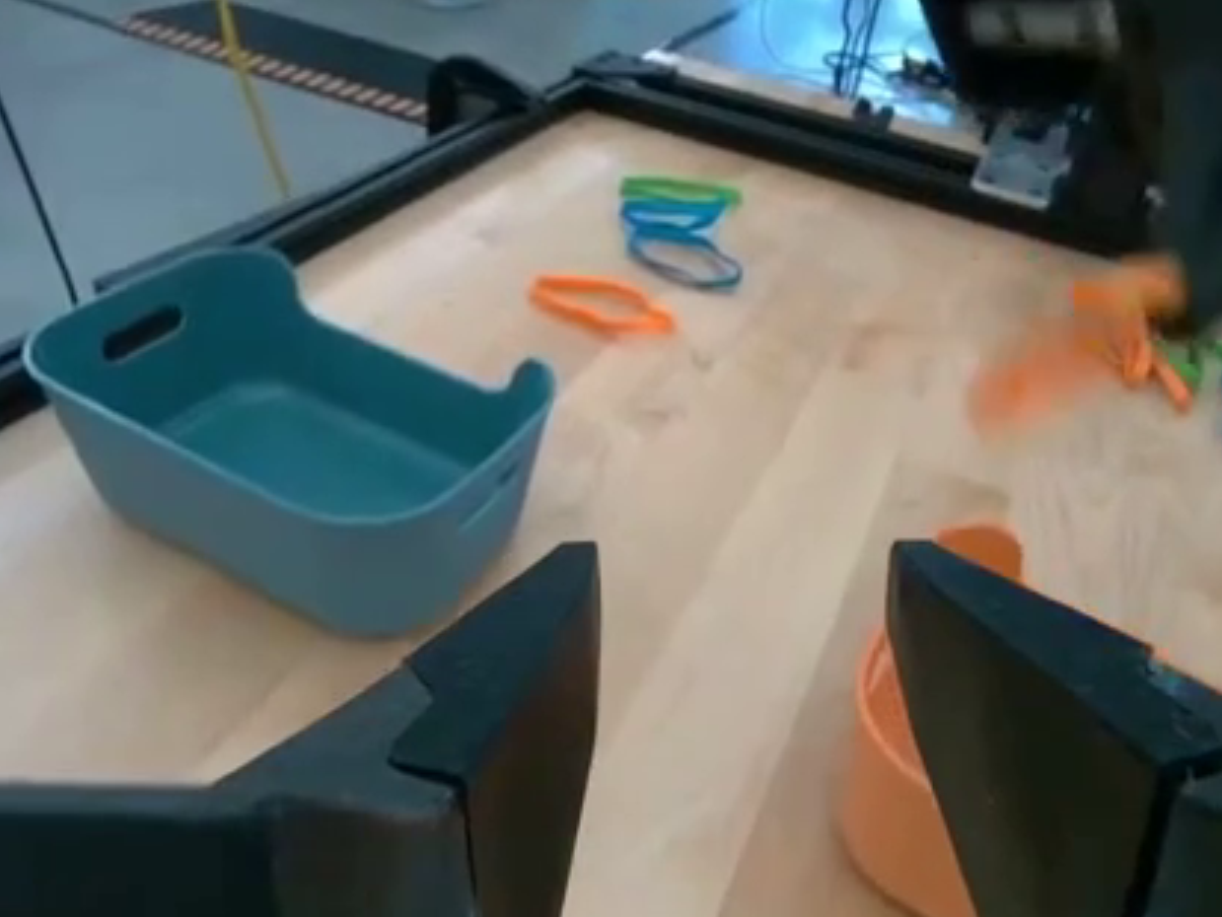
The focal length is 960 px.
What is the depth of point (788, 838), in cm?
25.9
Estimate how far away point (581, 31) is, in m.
3.830
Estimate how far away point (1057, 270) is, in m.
0.578
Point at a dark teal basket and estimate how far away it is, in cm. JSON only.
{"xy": [309, 457], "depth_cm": 35.2}
